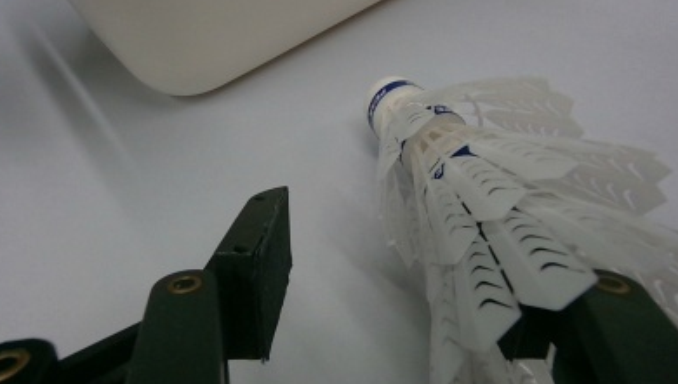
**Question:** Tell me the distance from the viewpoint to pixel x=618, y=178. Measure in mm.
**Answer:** 128

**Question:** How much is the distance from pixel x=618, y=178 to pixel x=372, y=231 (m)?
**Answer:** 0.086

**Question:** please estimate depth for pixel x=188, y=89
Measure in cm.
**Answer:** 19.0

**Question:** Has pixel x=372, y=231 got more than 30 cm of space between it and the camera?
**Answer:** No.

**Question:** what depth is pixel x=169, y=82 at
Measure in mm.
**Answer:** 185

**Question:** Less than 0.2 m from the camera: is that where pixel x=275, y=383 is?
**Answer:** Yes.

